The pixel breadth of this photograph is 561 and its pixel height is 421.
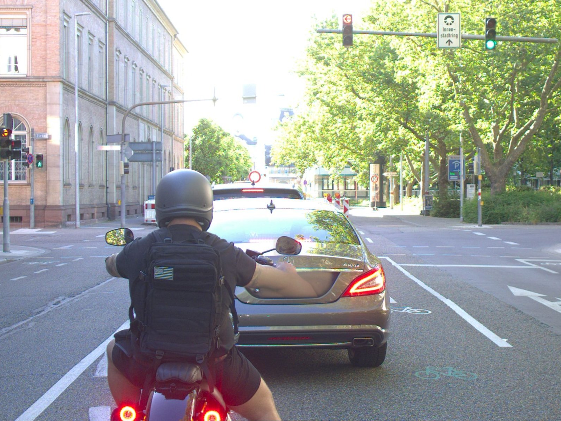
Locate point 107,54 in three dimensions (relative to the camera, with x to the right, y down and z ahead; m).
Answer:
(-8.26, -7.37, 57.41)

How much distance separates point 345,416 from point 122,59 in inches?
2122

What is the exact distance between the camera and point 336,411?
27.4 ft

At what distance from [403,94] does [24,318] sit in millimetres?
56568

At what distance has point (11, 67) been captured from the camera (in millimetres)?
48761

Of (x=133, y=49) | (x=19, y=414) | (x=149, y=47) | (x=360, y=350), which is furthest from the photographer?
(x=149, y=47)

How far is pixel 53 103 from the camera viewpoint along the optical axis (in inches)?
1908

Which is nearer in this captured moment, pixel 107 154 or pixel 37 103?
pixel 37 103

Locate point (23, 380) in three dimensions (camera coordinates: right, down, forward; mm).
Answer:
(-2087, 1373, 9797)

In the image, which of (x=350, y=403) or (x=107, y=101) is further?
(x=107, y=101)

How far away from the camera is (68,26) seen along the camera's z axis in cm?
4830

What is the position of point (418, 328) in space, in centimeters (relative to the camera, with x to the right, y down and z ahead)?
(153, 130, 1332)

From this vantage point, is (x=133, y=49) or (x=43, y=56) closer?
(x=43, y=56)

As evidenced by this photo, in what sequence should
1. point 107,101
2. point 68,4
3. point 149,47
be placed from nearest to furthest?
1. point 68,4
2. point 107,101
3. point 149,47

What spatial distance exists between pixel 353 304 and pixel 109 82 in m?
50.2

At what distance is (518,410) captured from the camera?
8.47 m

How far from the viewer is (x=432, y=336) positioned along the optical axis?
1260 centimetres

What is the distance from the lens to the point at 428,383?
9.59 meters

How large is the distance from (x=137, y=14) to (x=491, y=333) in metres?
55.9

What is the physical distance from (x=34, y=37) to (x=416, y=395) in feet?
138

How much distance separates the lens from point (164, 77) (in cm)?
7855

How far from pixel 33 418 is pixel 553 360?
500 cm

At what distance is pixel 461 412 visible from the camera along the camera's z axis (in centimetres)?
828
